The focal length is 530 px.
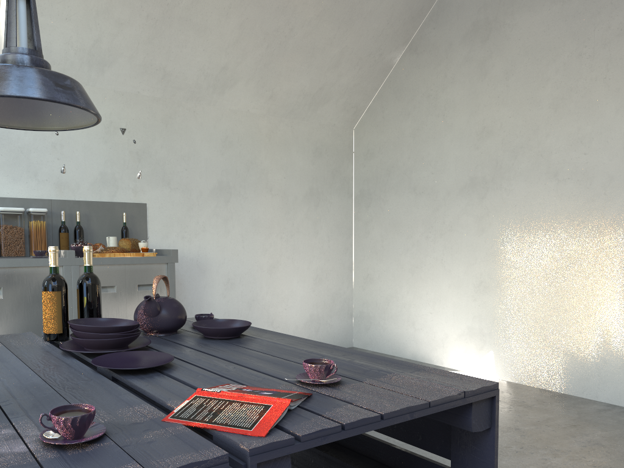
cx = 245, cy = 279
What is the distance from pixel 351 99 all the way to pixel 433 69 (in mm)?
826

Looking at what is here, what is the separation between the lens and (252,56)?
14.8 feet

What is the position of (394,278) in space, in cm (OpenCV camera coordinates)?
(149, -1, 535)

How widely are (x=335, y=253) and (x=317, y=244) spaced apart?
26 cm

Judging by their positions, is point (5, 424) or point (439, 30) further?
point (439, 30)

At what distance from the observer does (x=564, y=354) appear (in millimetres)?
4031

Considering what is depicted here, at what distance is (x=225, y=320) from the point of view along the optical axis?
214 centimetres

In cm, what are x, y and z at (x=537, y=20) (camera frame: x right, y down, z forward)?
(225, -198, 408)

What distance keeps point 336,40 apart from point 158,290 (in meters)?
2.75

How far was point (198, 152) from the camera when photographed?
4688mm

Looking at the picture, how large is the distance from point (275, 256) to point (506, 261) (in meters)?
2.03

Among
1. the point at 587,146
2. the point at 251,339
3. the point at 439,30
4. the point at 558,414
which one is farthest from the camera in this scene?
the point at 439,30

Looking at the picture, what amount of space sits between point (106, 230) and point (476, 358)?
331 centimetres

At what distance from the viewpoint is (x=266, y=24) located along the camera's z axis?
170 inches

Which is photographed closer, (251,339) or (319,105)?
(251,339)

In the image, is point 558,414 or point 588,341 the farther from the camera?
point 588,341

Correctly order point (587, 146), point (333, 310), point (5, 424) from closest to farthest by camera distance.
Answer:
point (5, 424) < point (587, 146) < point (333, 310)

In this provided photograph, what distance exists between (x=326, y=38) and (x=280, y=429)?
4.38 meters

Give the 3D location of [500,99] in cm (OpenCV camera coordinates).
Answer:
(209, -147, 435)

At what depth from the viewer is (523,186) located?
4.22 m

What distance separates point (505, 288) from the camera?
439cm

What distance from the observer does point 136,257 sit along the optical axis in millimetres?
3813

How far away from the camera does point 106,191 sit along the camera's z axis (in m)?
4.25
